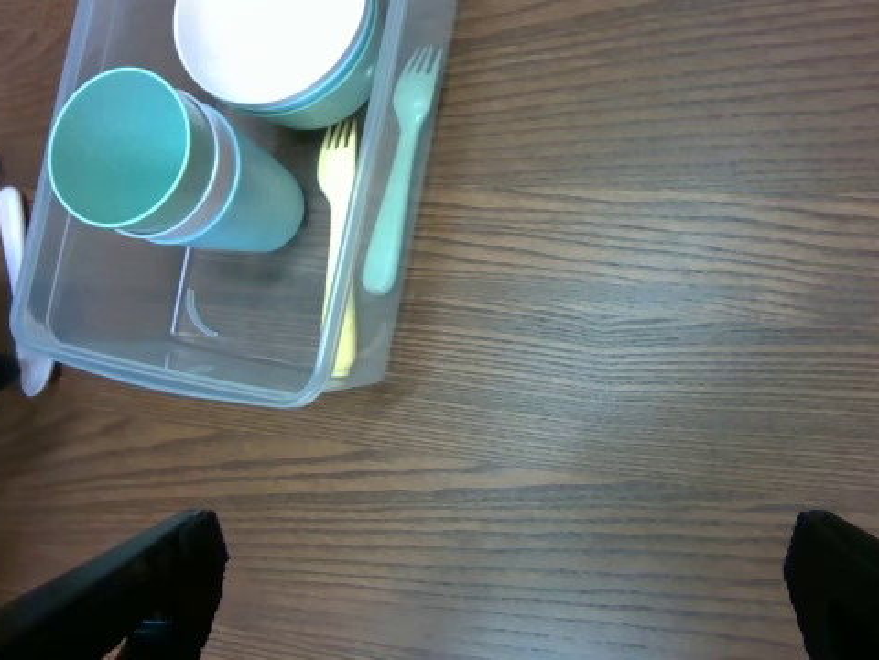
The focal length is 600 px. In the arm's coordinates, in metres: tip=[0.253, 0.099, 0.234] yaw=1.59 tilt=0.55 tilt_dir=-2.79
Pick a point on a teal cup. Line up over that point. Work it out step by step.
Teal cup: at (129, 149)
Where the gripper would land: (584, 429)
Gap right in the picture ≈ -0.229 m
Gap up in the picture ≈ 0.144 m
Picture right, in the arm's axes = (cos(yaw), sin(yaw)) = (cos(1.59), sin(1.59)) = (-0.019, 1.000)
Picture up, in the arm's axes = (-sin(yaw), cos(yaw)) = (-1.000, -0.019)
Move = gap right × picture right + gap up × picture up = -0.229 × (-0.019, 1.000) + 0.144 × (-1.000, -0.019) = (-0.140, -0.232) m
Goal = tip + move = (0.253, 0.099) + (-0.140, -0.232) = (0.113, -0.133) m
Distance to move = √((-0.140)² + (-0.232)²) = 0.271 m
Already lined up (within 0.02 m)? 0.271 ≥ 0.02, so no
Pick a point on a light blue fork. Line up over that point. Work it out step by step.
Light blue fork: at (418, 79)
Where the gripper would land: (584, 429)
Gap right in the picture ≈ -0.084 m
Gap up in the picture ≈ 0.187 m
Picture right, in the arm's axes = (cos(yaw), sin(yaw)) = (cos(1.59), sin(1.59)) = (-0.019, 1.000)
Picture up, in the arm's axes = (-sin(yaw), cos(yaw)) = (-1.000, -0.019)
Move = gap right × picture right + gap up × picture up = -0.084 × (-0.019, 1.000) + 0.187 × (-1.000, -0.019) = (-0.185, -0.088) m
Goal = tip + move = (0.253, 0.099) + (-0.185, -0.088) = (0.068, 0.011) m
Distance to move = √((-0.185)² + (-0.088)²) = 0.205 m
Already lined up (within 0.02 m)? 0.205 ≥ 0.02, so no
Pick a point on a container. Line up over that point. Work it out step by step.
Container: at (185, 321)
Where the gripper would land: (584, 429)
Gap right in the picture ≈ -0.265 m
Gap up in the picture ≈ 0.064 m
Picture right, in the arm's axes = (cos(yaw), sin(yaw)) = (cos(1.59), sin(1.59)) = (-0.019, 1.000)
Picture up, in the arm's axes = (-sin(yaw), cos(yaw)) = (-1.000, -0.019)
Move = gap right × picture right + gap up × picture up = -0.265 × (-0.019, 1.000) + 0.064 × (-1.000, -0.019) = (-0.059, -0.266) m
Goal = tip + move = (0.253, 0.099) + (-0.059, -0.266) = (0.194, -0.167) m
Distance to move = √((-0.059)² + (-0.266)²) = 0.272 m
Already lined up (within 0.02 m)? 0.272 ≥ 0.02, so no
